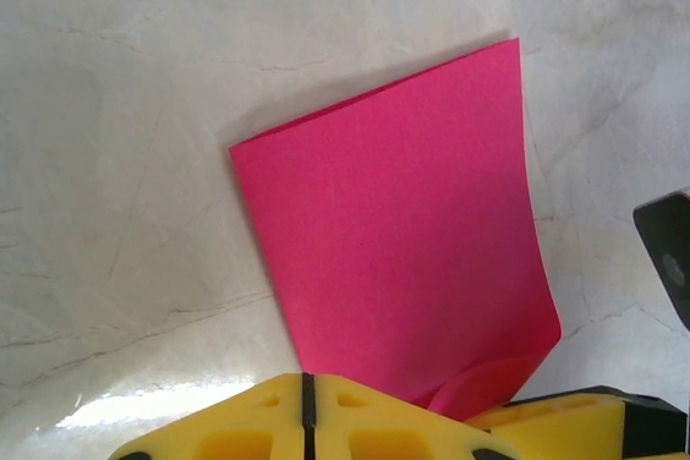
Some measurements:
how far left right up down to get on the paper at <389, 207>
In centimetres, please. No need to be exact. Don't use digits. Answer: right by two centimetres and up by two centimetres
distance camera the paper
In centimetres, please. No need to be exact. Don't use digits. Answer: thirteen centimetres
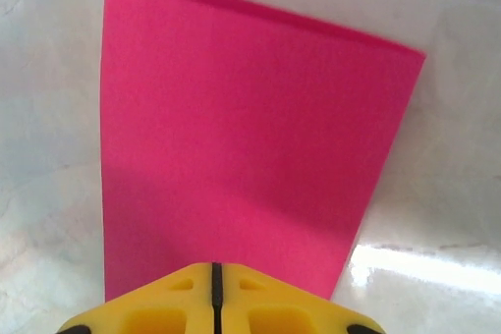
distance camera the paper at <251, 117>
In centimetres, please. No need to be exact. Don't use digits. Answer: twelve centimetres
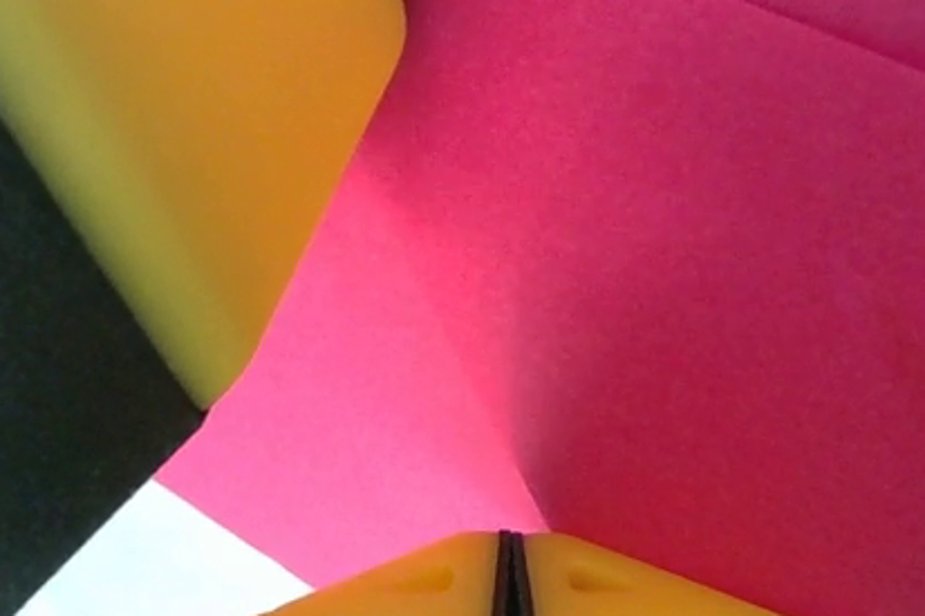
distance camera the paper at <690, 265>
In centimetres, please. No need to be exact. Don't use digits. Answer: seven centimetres
